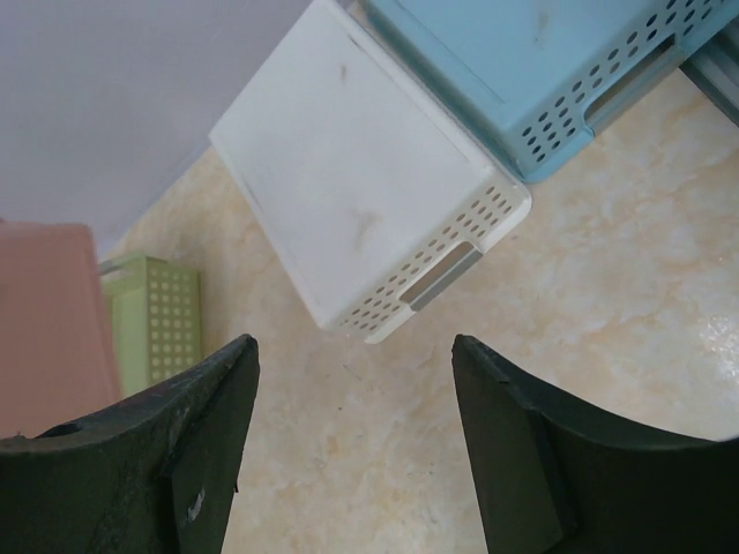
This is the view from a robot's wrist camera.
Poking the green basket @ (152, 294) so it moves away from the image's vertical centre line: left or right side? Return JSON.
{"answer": "right"}

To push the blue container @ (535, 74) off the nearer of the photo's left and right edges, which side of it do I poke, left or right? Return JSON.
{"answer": "left"}

